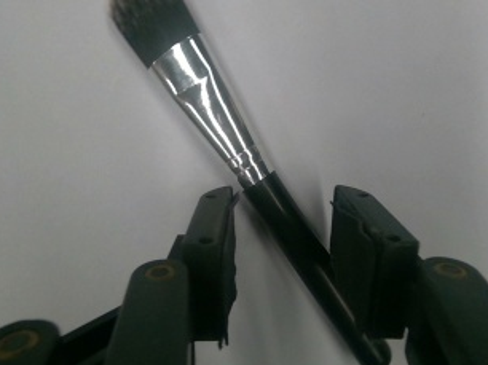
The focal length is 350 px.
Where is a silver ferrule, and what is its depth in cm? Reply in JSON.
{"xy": [187, 72], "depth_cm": 10.5}
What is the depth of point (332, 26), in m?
0.111
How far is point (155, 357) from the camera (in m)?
0.047
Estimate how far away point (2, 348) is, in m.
0.051
